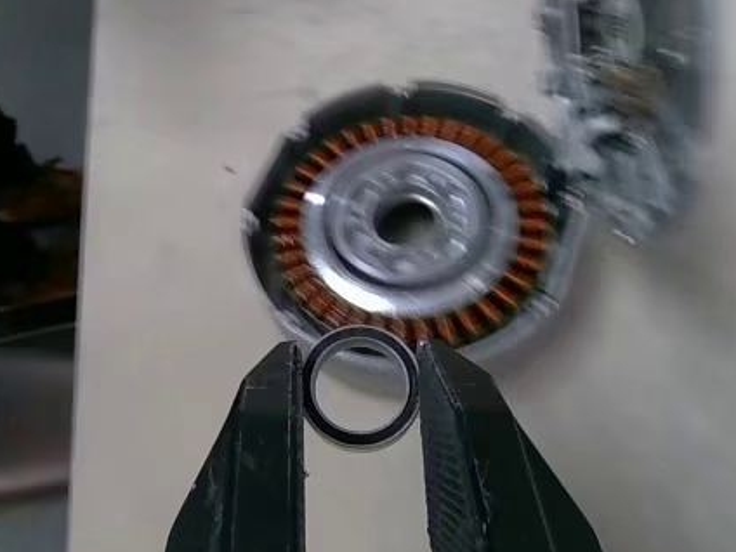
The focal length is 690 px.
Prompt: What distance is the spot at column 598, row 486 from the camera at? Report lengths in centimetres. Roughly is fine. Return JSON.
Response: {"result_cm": 17}

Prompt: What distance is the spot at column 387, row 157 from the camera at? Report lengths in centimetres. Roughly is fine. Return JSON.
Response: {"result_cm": 20}

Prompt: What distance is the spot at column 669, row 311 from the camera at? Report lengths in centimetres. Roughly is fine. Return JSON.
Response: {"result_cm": 19}

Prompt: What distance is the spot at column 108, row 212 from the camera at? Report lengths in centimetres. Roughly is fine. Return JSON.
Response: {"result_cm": 23}

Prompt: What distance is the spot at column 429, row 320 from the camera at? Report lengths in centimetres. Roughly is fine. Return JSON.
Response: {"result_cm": 17}

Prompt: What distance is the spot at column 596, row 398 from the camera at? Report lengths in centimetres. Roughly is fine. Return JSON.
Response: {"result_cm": 18}

